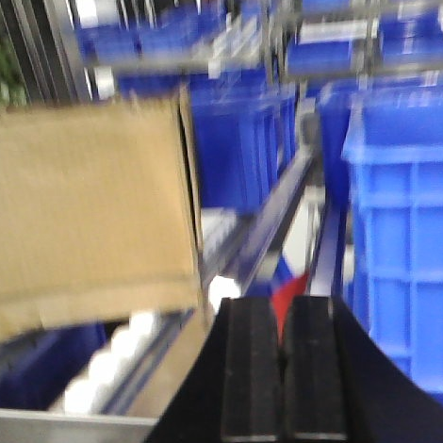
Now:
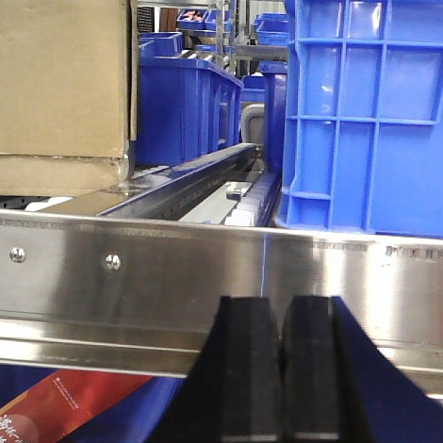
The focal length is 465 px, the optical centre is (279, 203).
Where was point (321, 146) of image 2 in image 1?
[396, 299]
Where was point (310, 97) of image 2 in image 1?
[379, 257]
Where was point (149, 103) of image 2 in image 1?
[207, 155]
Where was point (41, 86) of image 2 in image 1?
[109, 219]
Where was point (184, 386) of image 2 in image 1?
on the gripper
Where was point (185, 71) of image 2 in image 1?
[238, 122]
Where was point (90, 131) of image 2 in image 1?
[159, 253]
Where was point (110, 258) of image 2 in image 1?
out of view
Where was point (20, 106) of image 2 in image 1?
[92, 240]
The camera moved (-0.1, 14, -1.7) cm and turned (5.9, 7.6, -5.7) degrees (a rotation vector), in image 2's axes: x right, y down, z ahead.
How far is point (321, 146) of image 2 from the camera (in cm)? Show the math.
Same point in image 1: (396, 299)
Lens distortion: small
With the camera's turn undone = (396, 299) rotated by (-5.9, -7.6, 5.7) degrees = (322, 356)
Shift in y = 356 - 146 = 210 px
Pixels from centre = 356 - 203 = 153 px
Depth = (focal length * move down - pixels from centre * move ahead) / shift = (465 * 14 - 153 * (-1.7)) / 210 = (6510 - (-260.1)) / 210 = 6770.1 / 210 = 32.2 cm
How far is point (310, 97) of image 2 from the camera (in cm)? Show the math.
Same point in image 1: (379, 257)
Lens distortion: small
With the camera's turn undone = (379, 257) rotated by (-5.9, -7.6, 5.7) degrees = (309, 311)
Shift in y = 311 - 97 = 214 px
Pixels from centre = 311 - 203 = 108 px
Depth = (focal length * move down - pixels from centre * move ahead) / shift = (465 * 14 - 108 * (-1.7)) / 214 = (6510 - (-183.6)) / 214 = 6693.6 / 214 = 31.3 cm
